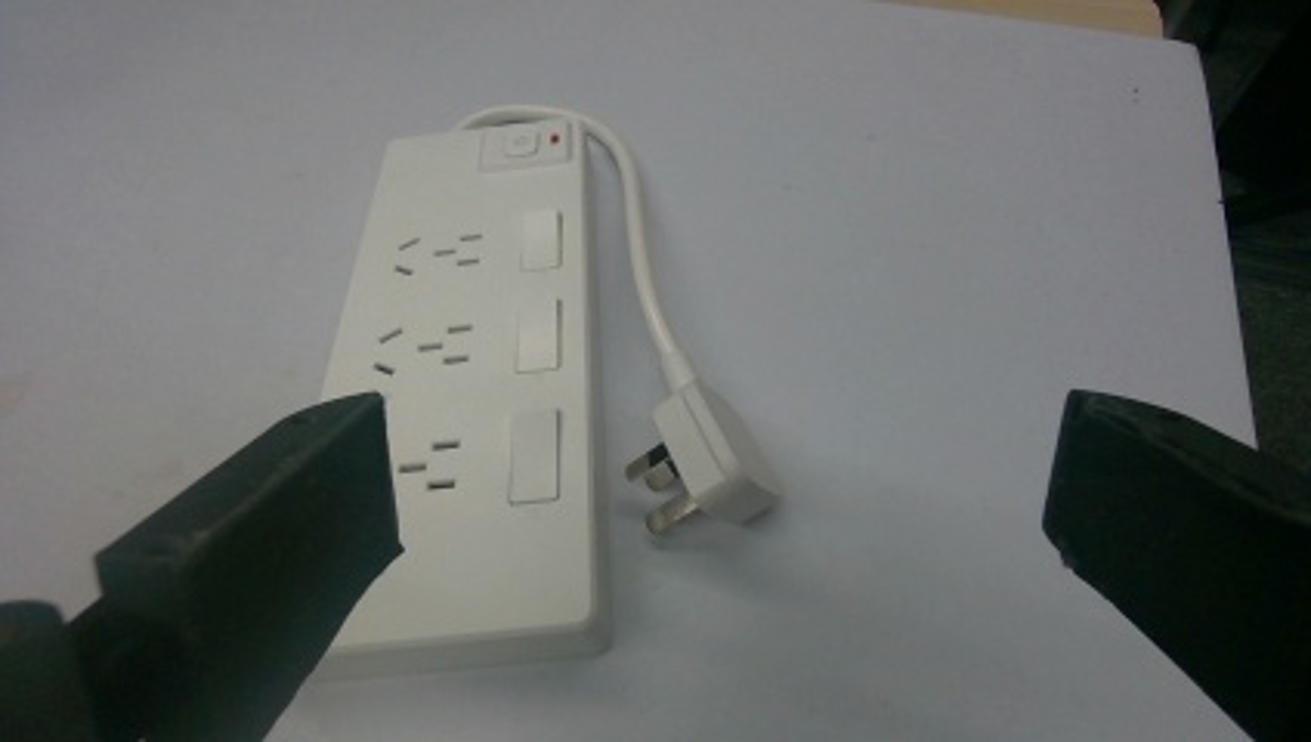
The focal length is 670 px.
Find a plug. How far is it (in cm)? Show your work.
Pixel: (706, 456)
Opposite edges: (663, 406), (718, 516)
Size in pixels = sqrt((718 - 663)^2 + (516 - 406)^2) = 123 px
Physical size: about 3.4 cm
Distance = focal length * physical size / size in pixels = 670 * 3.4 / 123 = 18.5 cm
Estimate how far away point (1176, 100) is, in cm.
30.1
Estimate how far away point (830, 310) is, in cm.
24.6
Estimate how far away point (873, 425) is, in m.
0.216
